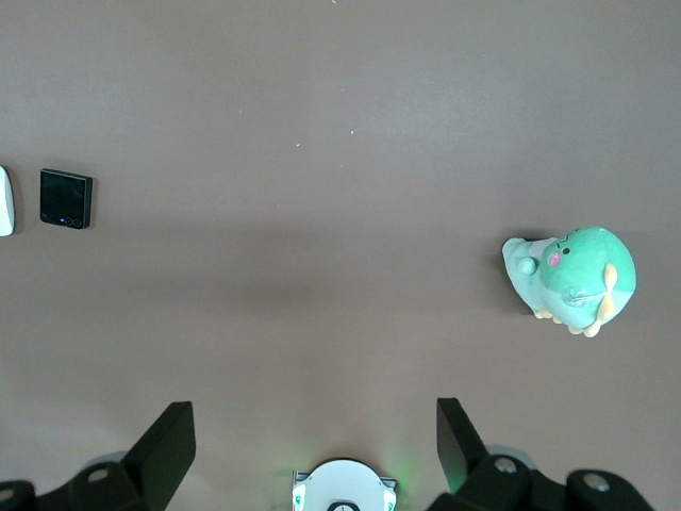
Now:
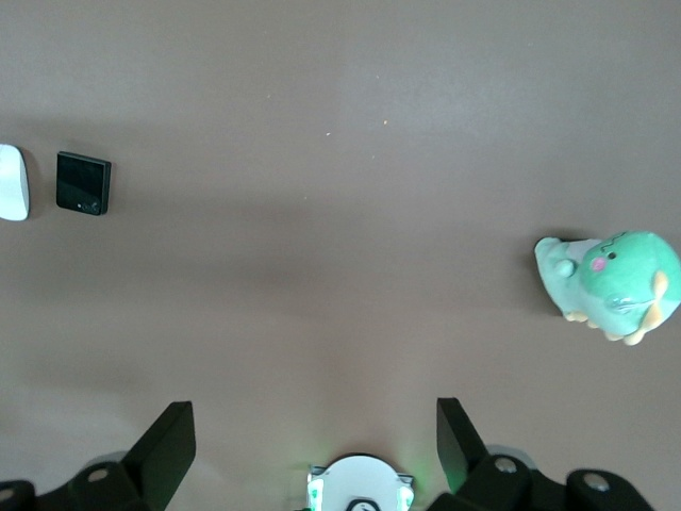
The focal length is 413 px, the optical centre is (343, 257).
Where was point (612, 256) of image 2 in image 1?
[566, 251]
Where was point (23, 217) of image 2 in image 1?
[9, 233]
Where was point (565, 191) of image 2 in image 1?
[528, 192]
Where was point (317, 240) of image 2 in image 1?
[292, 247]
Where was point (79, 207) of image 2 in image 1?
[62, 221]
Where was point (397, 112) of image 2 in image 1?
[363, 122]
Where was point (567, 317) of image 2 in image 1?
[537, 315]
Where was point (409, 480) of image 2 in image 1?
[391, 484]
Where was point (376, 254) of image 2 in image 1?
[349, 259]
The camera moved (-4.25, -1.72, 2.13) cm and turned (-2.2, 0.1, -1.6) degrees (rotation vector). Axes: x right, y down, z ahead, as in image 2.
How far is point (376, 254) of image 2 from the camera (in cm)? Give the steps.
Match in image 1: (349, 259)
Lens distortion: small
Without the rotation = (349, 259) rotated by (2.2, -0.1, 1.6) degrees = (348, 243)
Parallax in x = 348 - 376 = -28 px
Pixels from centre = 348 - 343 = 5 px
Depth = (focal length * move right - pixels from centre * move ahead) / parallax = (413 * (-4.25) - 5 * 2.13) / (-28) = (-1755.25 - 10.65) / (-28) = -1765.9 / (-28) = 63.1 cm
